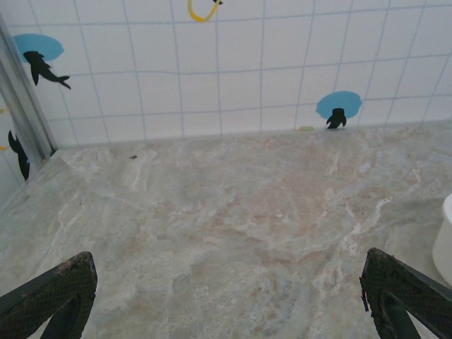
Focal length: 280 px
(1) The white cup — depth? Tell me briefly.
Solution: Roughly 24.6cm from the viewpoint.
